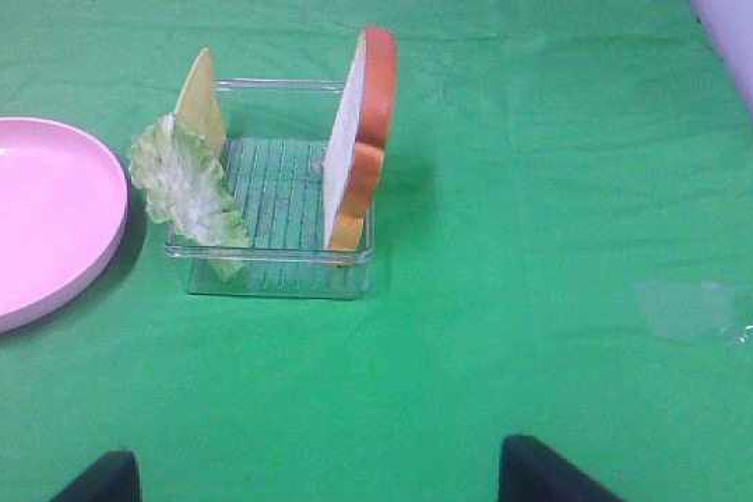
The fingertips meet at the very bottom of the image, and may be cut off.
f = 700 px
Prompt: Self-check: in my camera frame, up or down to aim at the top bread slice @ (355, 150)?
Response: up

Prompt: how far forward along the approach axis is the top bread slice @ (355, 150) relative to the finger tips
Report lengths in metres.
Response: 0.318

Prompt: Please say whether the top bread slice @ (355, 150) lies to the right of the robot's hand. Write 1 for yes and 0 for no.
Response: 1

